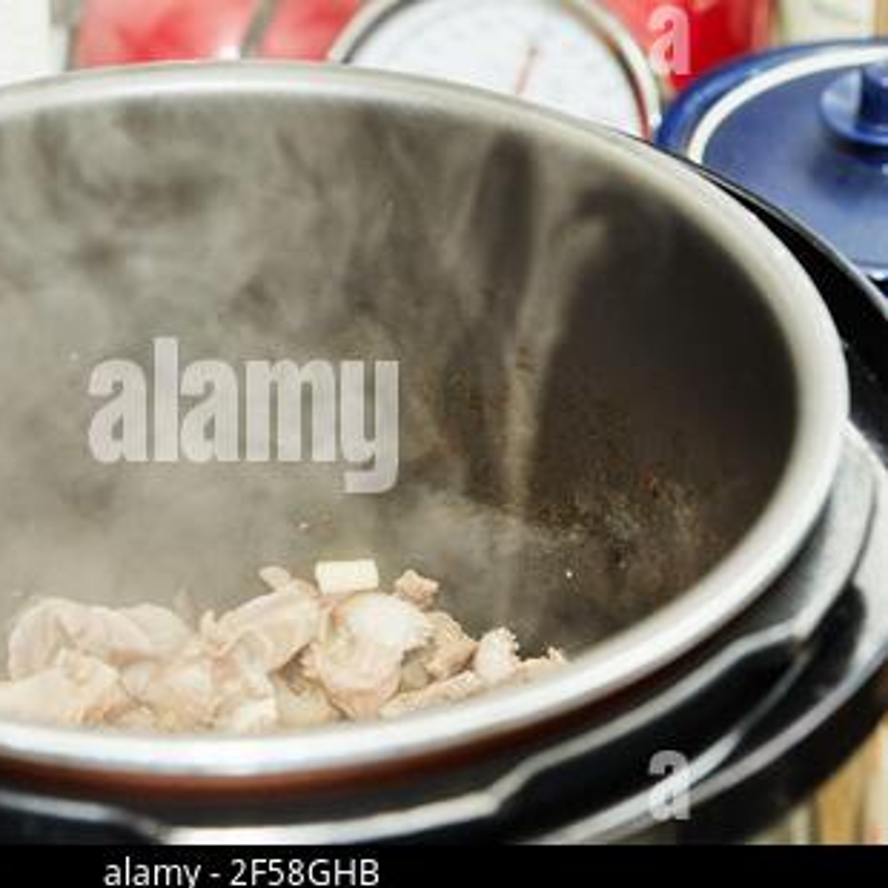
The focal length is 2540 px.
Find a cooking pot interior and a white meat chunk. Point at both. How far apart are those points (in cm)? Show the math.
Cooking pot interior: pixel (224, 262), depth ≈ 49.6 cm
White meat chunk: pixel (93, 634), depth ≈ 49.7 cm
Gap in the image plane ≈ 7.7 cm
Depth gap = 49.7 − 49.6 = 0.1 cm
Total distance = √(gap in the image plane² + depth gap²) = √(7.7² + 0.1²) = 7.7 cm
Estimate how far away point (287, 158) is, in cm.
48.3
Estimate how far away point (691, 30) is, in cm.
62.5
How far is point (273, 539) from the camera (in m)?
0.527
